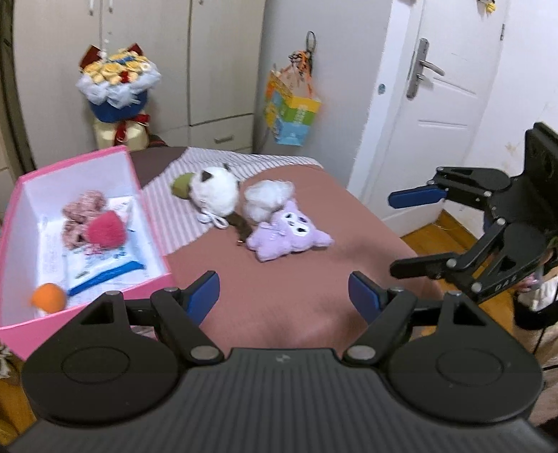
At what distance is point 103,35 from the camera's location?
59.2cm

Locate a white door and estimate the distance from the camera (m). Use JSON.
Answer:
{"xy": [443, 93], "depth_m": 0.817}

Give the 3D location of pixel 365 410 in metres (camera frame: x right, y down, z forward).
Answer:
(0.017, 0.038, 0.043)

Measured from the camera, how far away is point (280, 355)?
0.205 ft

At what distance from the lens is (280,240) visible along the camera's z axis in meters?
0.377

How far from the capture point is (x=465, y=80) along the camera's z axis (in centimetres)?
82.3

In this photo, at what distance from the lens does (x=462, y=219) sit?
142.1 cm

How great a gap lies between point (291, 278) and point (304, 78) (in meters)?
0.775

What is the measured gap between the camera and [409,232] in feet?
4.775

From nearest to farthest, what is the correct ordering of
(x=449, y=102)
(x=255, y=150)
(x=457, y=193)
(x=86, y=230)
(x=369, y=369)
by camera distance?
(x=369, y=369), (x=457, y=193), (x=86, y=230), (x=449, y=102), (x=255, y=150)

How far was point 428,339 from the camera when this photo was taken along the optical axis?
0.206 feet

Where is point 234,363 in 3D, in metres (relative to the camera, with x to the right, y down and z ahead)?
(-0.011, 0.034, 0.059)

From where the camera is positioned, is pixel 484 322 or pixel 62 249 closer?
pixel 484 322

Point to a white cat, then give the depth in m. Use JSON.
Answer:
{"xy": [216, 195], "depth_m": 0.401}

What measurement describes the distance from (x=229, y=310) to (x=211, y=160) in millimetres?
397

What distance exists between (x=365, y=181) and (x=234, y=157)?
0.512 metres

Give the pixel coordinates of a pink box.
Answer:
(152, 242)

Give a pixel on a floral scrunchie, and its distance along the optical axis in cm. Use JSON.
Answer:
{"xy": [83, 204], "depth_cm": 31.6}

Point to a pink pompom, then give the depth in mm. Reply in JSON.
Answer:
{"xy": [105, 230], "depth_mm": 302}

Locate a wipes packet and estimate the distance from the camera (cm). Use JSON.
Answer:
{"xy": [99, 264], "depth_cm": 29.1}

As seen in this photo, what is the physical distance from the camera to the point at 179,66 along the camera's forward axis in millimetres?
866

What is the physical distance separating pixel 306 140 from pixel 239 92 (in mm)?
420

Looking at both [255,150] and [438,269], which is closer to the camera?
[438,269]
